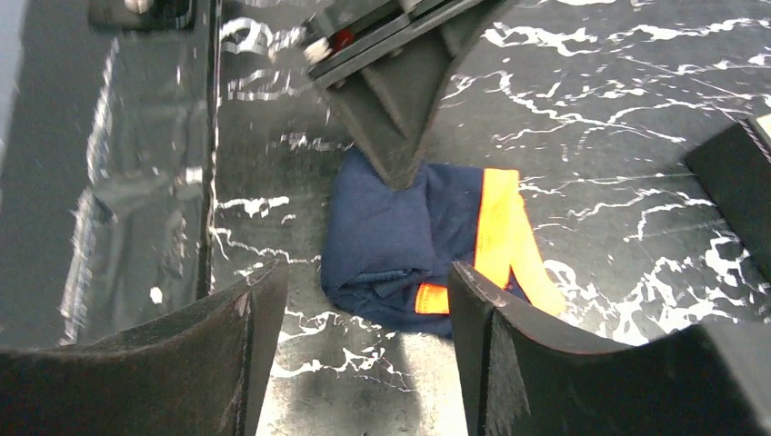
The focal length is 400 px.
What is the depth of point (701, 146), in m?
0.264
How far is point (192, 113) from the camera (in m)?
0.261
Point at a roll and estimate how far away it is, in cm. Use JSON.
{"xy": [401, 236], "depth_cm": 20.6}
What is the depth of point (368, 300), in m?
0.219
